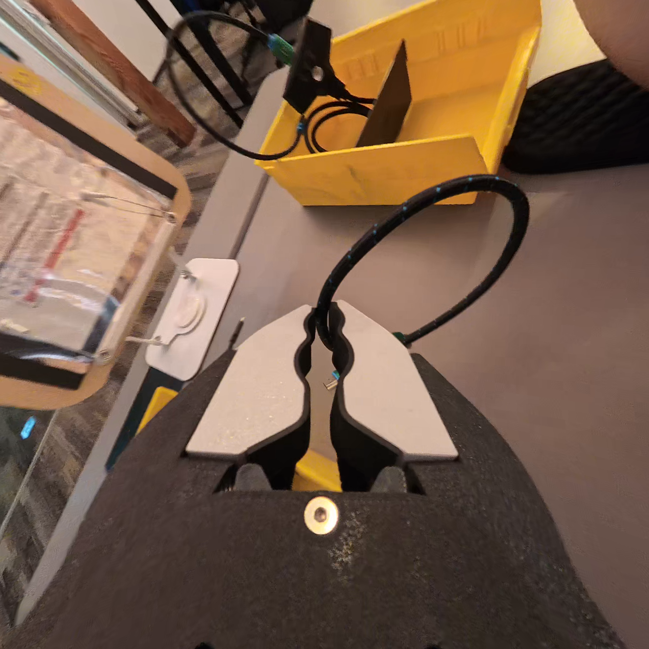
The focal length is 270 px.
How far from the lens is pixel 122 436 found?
0.484m

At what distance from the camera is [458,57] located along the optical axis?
13.63 inches

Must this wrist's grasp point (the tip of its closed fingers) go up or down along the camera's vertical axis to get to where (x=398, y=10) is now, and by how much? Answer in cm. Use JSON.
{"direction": "up", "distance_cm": 62.9}

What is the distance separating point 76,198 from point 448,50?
19.24 inches

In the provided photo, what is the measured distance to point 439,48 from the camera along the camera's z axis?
13.61 inches

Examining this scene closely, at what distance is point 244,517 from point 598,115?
0.428 metres

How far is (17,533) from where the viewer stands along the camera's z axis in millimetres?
1899

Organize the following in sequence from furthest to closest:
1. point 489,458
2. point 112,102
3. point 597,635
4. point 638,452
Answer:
1. point 112,102
2. point 638,452
3. point 489,458
4. point 597,635

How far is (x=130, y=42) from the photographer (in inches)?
143.89

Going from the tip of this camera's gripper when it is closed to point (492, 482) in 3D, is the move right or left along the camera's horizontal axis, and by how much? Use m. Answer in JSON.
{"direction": "right", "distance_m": 0.038}

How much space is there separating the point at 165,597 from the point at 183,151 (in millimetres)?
3422

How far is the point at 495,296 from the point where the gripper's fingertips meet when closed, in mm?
219

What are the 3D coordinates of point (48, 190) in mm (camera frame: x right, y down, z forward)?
(-307, -149, 303)

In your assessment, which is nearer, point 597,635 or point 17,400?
point 597,635

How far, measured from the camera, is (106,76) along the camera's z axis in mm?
2141

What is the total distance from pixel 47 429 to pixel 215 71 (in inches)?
149.17

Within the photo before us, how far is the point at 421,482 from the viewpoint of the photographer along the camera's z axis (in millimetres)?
59

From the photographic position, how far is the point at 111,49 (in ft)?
6.736

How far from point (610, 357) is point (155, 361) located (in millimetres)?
616

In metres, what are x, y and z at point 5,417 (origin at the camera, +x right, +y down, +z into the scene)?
(-3.135, 0.913, 2.680)

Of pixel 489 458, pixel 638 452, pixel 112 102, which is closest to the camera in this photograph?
pixel 489 458

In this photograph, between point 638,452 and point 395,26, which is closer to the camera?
point 638,452

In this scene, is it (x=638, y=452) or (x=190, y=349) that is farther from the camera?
(x=190, y=349)

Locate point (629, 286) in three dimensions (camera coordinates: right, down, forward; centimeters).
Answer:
(25.7, -3.2, 22.9)

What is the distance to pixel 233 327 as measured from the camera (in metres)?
0.443

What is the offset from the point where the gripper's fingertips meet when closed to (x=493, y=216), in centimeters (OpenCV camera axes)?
(19.0, -11.2, 15.9)

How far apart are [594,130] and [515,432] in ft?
0.980
